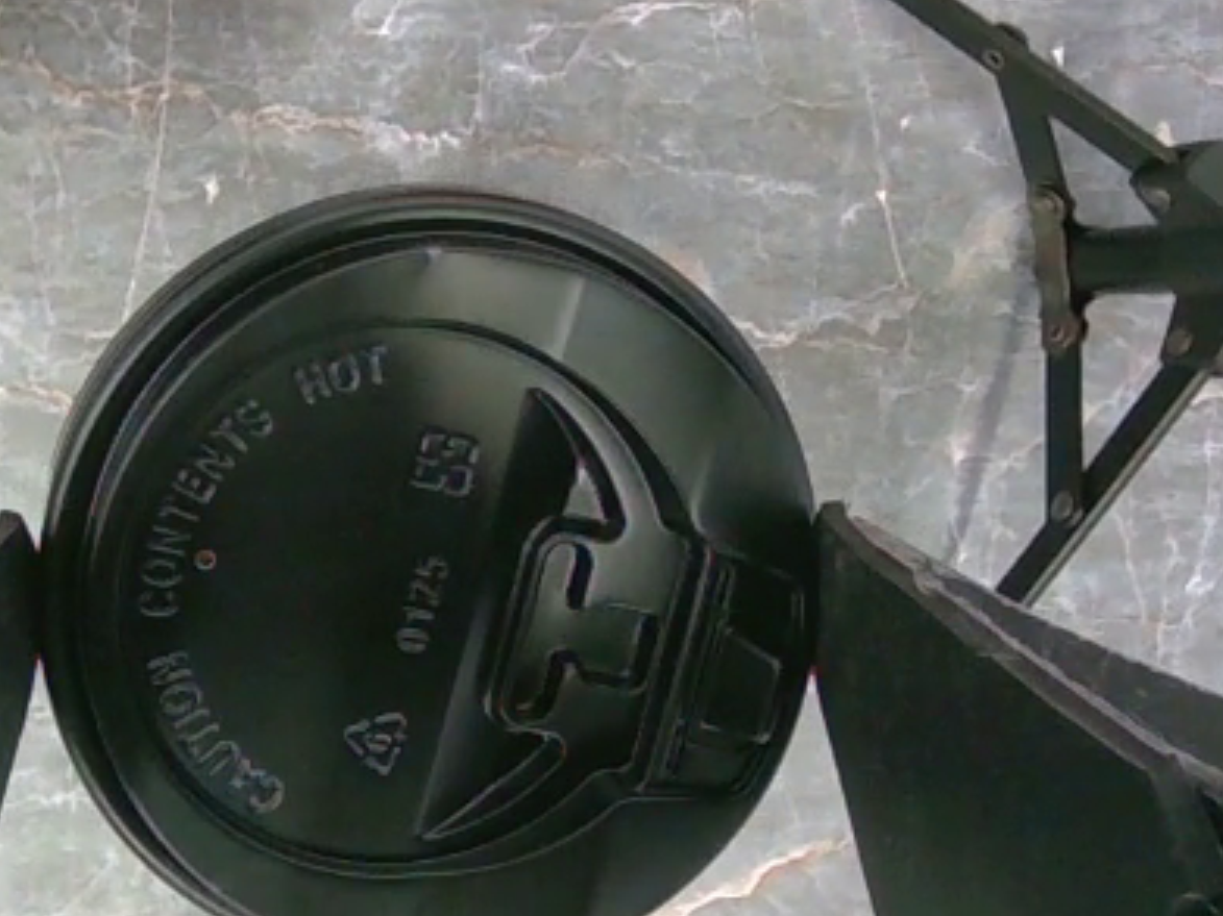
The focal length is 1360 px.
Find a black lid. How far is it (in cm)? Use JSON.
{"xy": [426, 523], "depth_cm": 13.9}
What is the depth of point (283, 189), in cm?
27.0
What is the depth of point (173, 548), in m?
0.138
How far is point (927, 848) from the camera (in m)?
0.114
